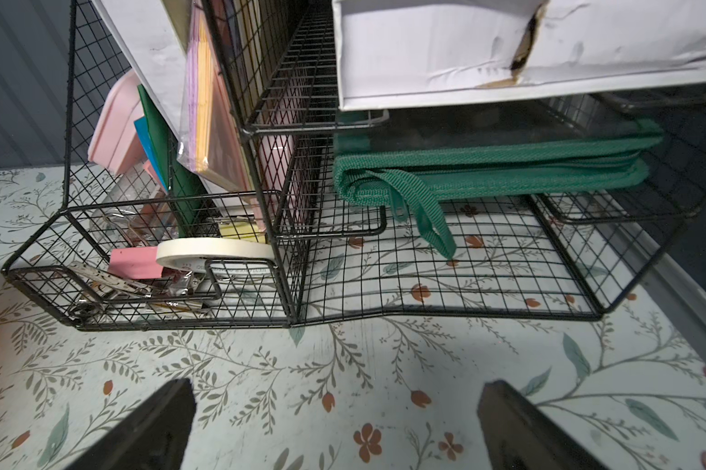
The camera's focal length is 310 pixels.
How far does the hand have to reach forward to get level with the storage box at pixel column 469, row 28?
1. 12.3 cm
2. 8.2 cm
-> 2. 8.2 cm
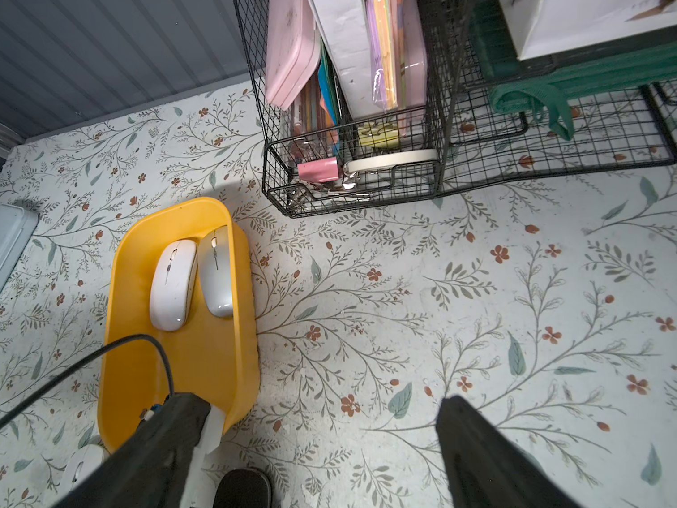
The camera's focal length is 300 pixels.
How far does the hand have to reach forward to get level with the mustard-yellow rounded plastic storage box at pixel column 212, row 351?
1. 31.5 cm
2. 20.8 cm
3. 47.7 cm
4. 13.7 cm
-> 2. 20.8 cm
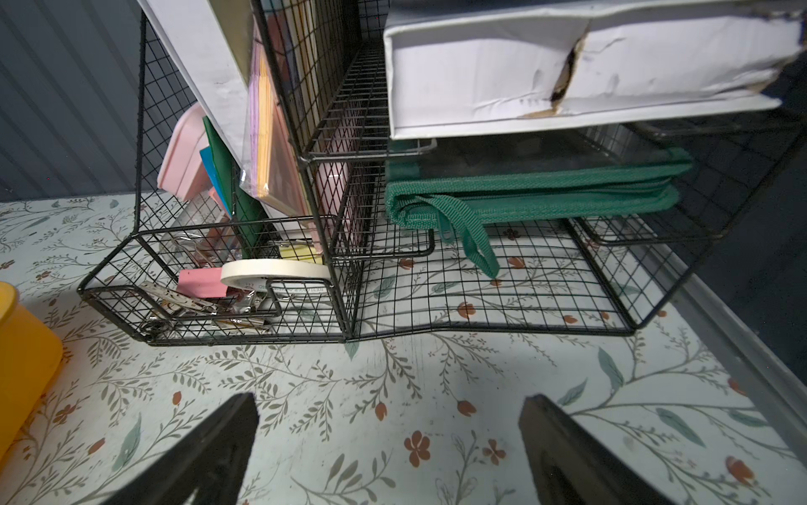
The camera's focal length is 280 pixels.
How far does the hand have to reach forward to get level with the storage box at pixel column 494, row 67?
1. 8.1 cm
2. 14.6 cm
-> 1. 8.1 cm
